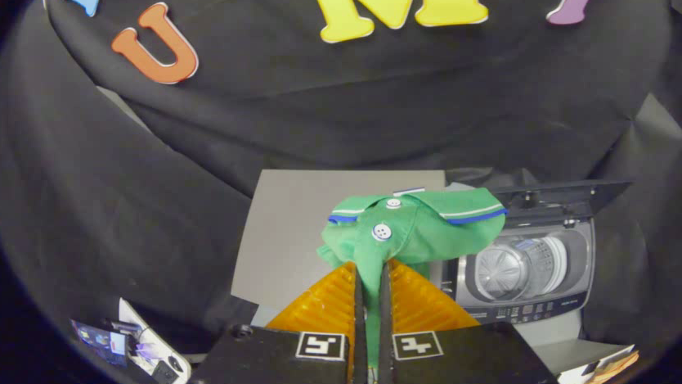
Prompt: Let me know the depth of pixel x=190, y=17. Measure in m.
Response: 0.401 meters

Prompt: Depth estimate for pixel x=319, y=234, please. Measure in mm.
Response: 437 millimeters

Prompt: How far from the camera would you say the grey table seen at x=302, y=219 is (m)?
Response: 0.455 meters

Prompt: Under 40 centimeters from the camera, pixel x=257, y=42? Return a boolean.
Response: false

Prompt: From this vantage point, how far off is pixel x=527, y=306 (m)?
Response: 0.442 meters

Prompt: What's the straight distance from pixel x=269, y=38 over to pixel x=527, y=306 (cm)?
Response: 92.5 centimeters

